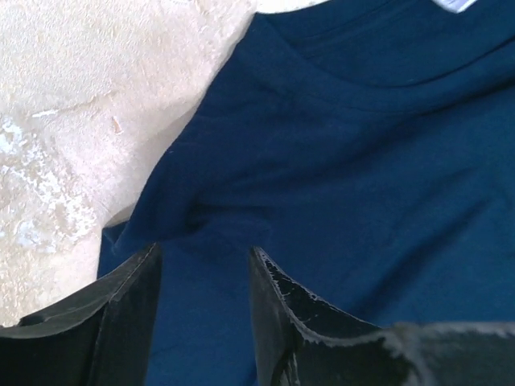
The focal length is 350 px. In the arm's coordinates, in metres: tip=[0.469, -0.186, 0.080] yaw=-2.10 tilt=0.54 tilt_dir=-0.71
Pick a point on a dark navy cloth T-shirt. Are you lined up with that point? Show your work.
Dark navy cloth T-shirt: pixel (360, 158)
Where the gripper would land: (198, 206)
Error right in the picture ~ 0.096 m
Error up in the picture ~ 0.027 m
Picture right, in the arm's axes = (cos(yaw), sin(yaw)) = (cos(-2.10), sin(-2.10)) = (-0.505, -0.863)
Picture up, in the arm's axes = (-sin(yaw), cos(yaw)) = (0.863, -0.505)
Move = error right * picture right + error up * picture up = 0.096 * (-0.505, -0.863) + 0.027 * (0.863, -0.505) = (-0.025, -0.096) m
Target = tip + move = (0.469, -0.186) + (-0.025, -0.096) = (0.444, -0.282) m
Length of the move = sqrt((-0.025)**2 + (-0.096)**2) = 0.099 m
Lined up (within 0.02 m)? 0.099 >= 0.02, so no
